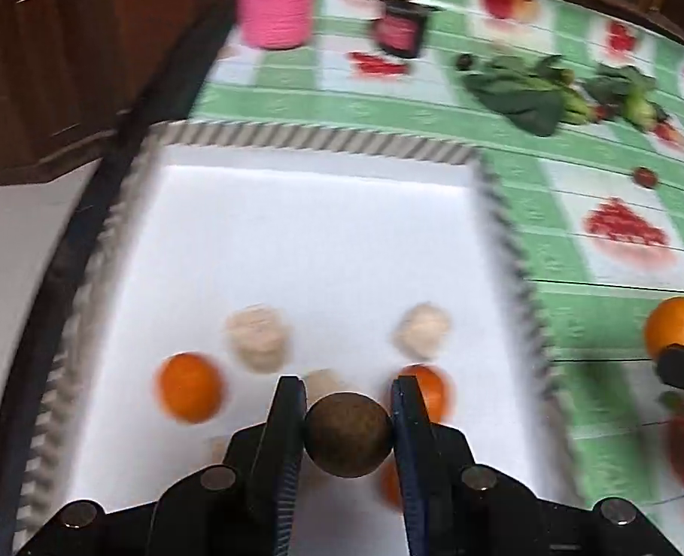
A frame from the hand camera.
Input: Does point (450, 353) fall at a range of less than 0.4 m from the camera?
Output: yes
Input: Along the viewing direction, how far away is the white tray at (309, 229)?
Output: 0.282 m
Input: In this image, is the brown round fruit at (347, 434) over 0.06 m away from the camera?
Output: yes
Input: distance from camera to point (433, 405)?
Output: 0.190 m
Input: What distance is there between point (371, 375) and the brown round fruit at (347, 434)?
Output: 0.119 m
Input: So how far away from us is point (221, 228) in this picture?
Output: 0.274 m
